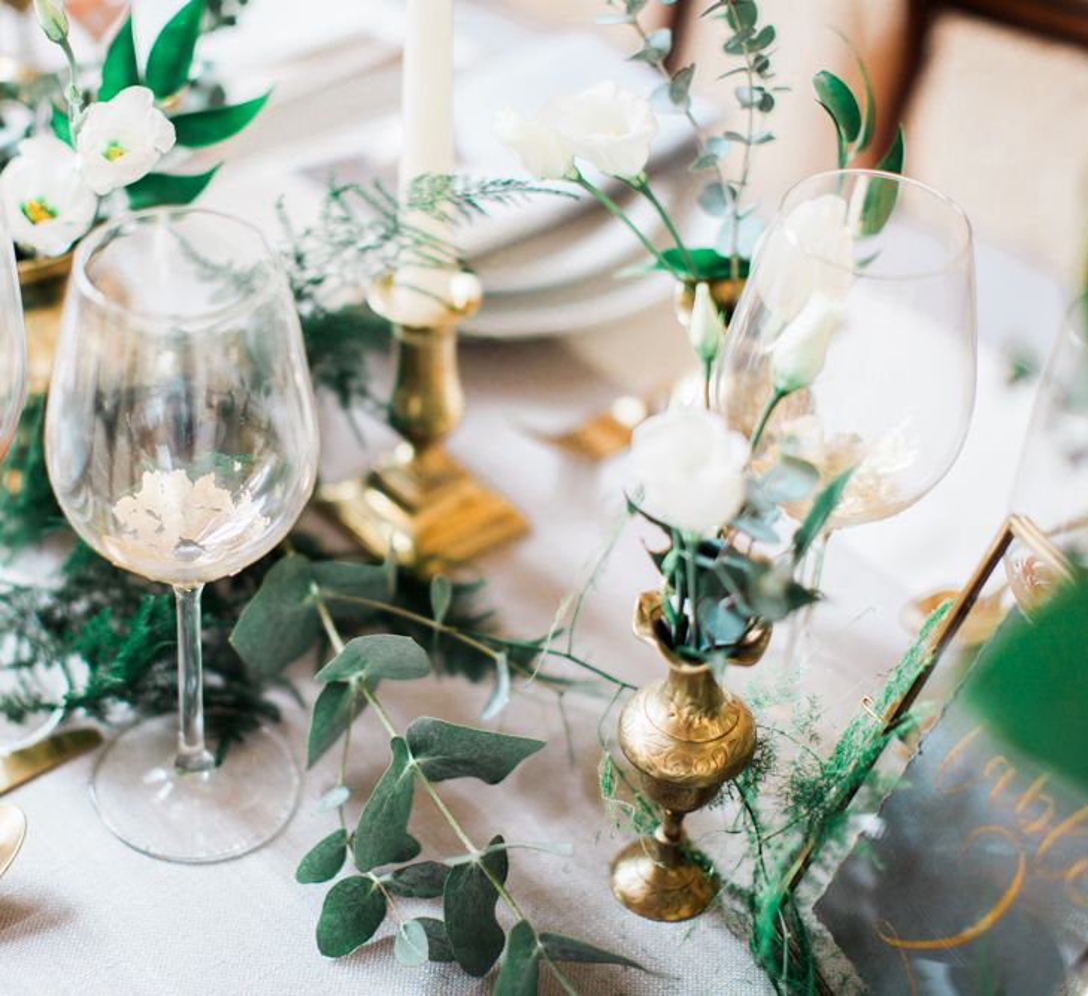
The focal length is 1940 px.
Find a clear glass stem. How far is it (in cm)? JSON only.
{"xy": [190, 684], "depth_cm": 69.8}
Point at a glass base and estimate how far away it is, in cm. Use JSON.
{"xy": [194, 798], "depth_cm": 71.9}
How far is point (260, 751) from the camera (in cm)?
73.8
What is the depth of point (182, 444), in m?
0.658
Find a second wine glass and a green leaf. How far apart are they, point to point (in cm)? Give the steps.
Second wine glass: pixel (184, 487), depth ≈ 66.3 cm
Green leaf: pixel (475, 911), depth ≈ 65.0 cm
Gap in the image plane ≈ 17.4 cm
Depth gap = 66.3 − 65.0 = 1.3 cm
Total distance = √(gap in the image plane² + depth gap²) = √(17.4² + 1.3²) = 17.4 cm
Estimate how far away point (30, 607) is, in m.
0.755
